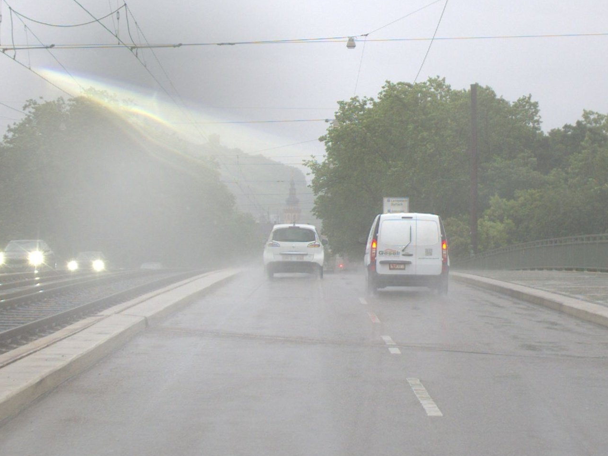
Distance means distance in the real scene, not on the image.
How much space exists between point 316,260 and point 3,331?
25612mm

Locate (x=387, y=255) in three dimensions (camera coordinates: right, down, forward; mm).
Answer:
(1754, 574, 34058)

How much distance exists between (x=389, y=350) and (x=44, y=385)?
6.72 m

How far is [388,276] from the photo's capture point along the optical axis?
33.8m

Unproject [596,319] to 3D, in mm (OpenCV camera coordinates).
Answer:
(4645, 1437, 25845)

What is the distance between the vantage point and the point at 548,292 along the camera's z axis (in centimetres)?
3242

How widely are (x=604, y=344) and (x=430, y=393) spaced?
22.2 feet

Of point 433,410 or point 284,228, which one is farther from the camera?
point 284,228

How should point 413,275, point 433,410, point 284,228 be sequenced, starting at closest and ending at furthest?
point 433,410 < point 413,275 < point 284,228

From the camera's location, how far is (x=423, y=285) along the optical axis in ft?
112

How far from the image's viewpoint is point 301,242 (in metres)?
47.5

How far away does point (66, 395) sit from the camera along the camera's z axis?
46.2 ft

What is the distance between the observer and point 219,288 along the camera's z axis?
112 ft

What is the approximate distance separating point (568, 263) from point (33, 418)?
49642 mm

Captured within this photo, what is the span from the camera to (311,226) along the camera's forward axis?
47793 millimetres

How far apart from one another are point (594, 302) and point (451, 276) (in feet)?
20.8

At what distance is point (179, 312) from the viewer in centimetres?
2498

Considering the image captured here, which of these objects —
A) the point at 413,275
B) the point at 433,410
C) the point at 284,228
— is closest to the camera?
the point at 433,410

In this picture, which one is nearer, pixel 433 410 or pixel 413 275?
pixel 433 410

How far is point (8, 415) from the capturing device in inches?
465

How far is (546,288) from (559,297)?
4272mm

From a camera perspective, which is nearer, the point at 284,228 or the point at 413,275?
the point at 413,275

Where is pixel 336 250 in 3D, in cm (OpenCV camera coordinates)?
(97, 64, 4796)
